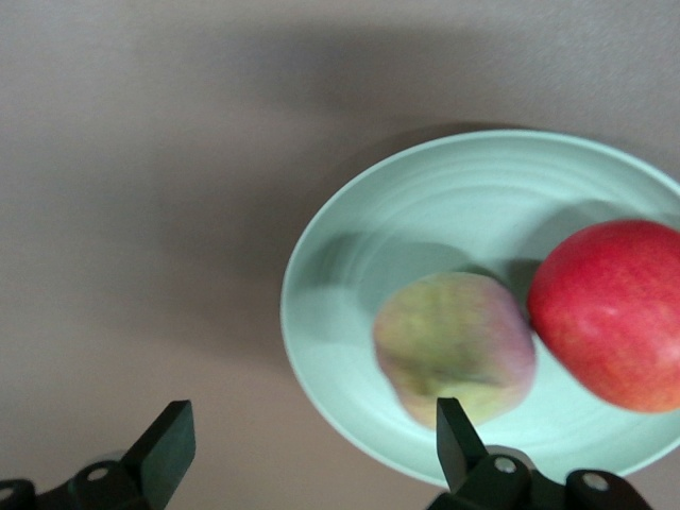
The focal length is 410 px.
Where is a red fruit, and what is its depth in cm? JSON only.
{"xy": [610, 315], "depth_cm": 15.3}
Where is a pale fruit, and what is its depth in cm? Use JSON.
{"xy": [456, 345], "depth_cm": 16.5}
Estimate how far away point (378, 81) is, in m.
0.20
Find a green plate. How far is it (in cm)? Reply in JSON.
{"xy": [352, 228], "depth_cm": 22.1}
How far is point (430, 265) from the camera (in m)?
0.23
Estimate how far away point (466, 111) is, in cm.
19.5
